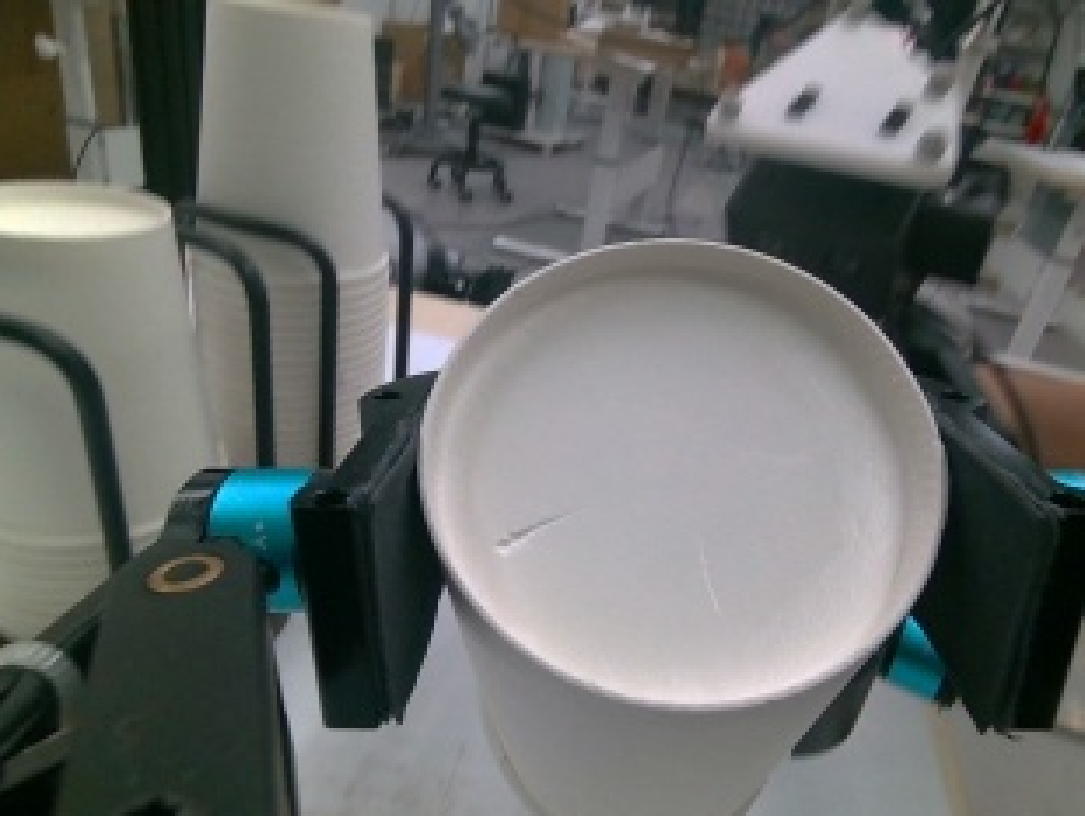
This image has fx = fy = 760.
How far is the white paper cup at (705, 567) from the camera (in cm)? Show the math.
Physical size ~ 5.2 cm
Endpoints: (451, 357), (845, 683)
Size in pixels = sqrt((845 - 451)**2 + (683 - 357)**2) = 511 px
Distance = focal length * physical size / size in pixels = 760 * 5.2 / 511 = 7.7 cm
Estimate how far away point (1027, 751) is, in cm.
28.8
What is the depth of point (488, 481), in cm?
8.2
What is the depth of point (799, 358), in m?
0.087
